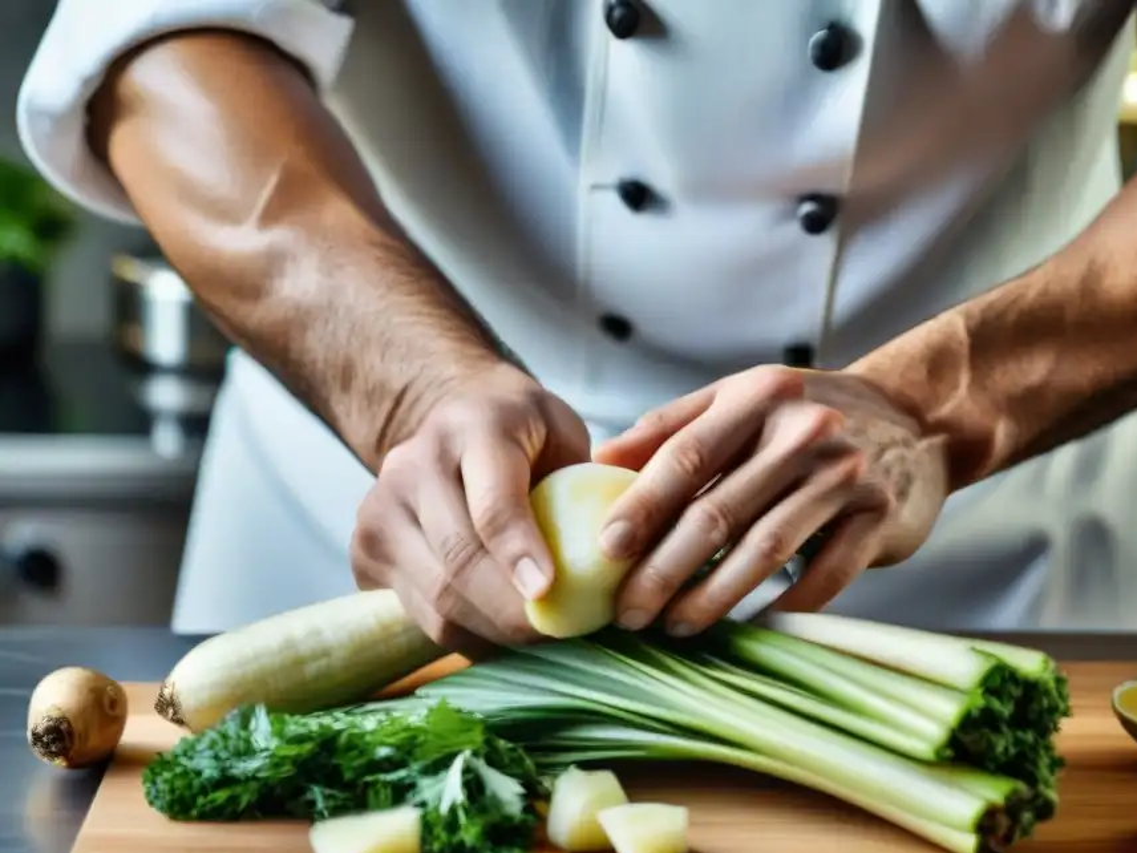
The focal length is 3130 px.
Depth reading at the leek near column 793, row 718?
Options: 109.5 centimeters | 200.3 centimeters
109.5 centimeters
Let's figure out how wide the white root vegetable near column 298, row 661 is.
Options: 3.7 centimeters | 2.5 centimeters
3.7 centimeters
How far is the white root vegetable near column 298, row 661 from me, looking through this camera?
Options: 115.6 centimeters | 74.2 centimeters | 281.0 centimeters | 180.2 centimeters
115.6 centimeters
